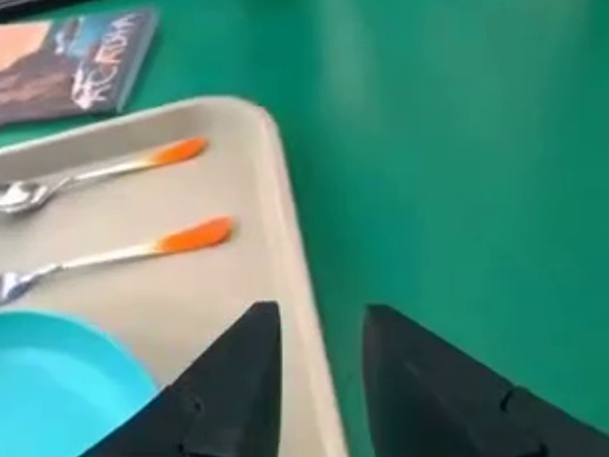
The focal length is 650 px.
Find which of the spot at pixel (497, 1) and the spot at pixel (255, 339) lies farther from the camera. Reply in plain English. In terms of distance to the camera, between the spot at pixel (497, 1) and the spot at pixel (255, 339) the larger belongs to the spot at pixel (497, 1).
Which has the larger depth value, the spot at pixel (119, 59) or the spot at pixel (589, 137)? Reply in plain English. Between the spot at pixel (589, 137) and the spot at pixel (119, 59), the one that lies farther from the camera is the spot at pixel (119, 59).
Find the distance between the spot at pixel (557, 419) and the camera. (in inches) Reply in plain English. In camera coordinates, the spot at pixel (557, 419) has a depth of 2.7 inches.
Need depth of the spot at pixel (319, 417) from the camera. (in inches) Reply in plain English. The distance between the lens and the spot at pixel (319, 417) is 13.5 inches.
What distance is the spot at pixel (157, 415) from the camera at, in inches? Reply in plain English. From the lens, the spot at pixel (157, 415) is about 2.6 inches away.
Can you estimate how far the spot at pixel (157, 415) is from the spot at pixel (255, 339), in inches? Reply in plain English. The direct distance between the spot at pixel (255, 339) and the spot at pixel (157, 415) works out to 1.0 inches.
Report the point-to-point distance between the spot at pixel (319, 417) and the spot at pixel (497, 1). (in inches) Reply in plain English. The distance from the spot at pixel (319, 417) to the spot at pixel (497, 1) is 18.8 inches.
